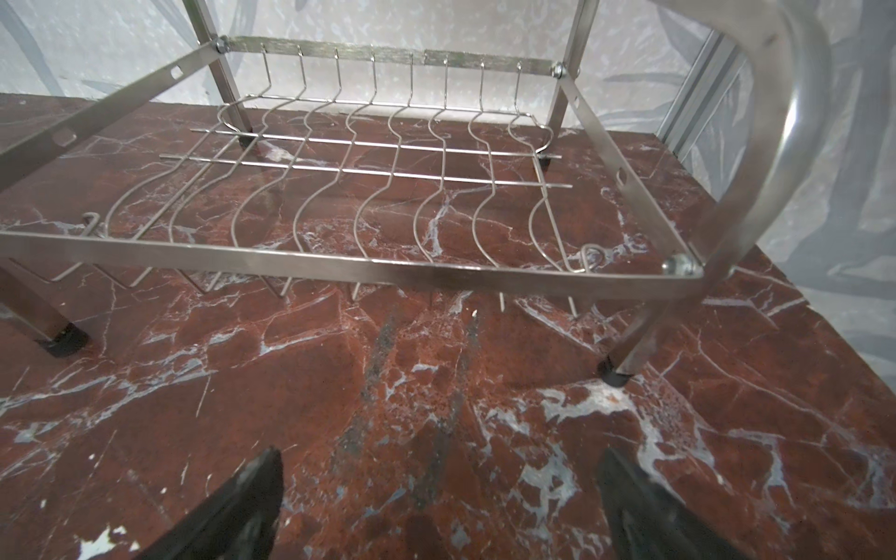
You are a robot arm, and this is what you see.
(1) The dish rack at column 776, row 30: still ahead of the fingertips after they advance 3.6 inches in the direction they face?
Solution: Nope.
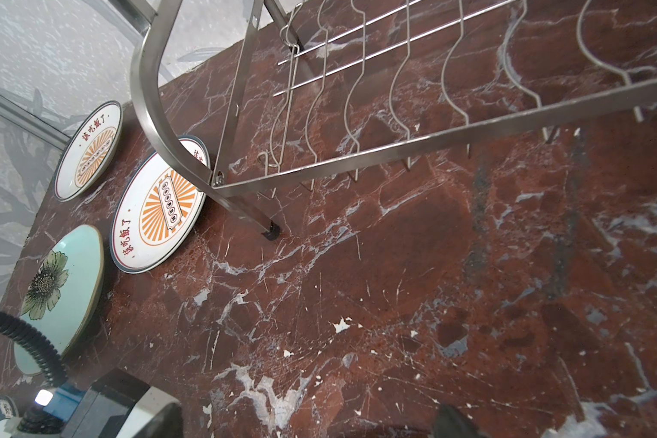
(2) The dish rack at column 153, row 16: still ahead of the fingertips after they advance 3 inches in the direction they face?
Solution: Yep.
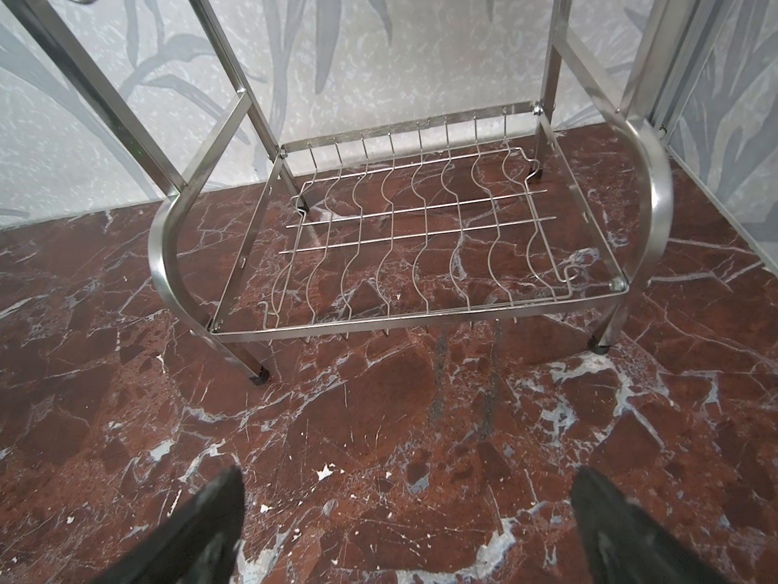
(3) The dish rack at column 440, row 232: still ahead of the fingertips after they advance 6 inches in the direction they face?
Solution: Yep.
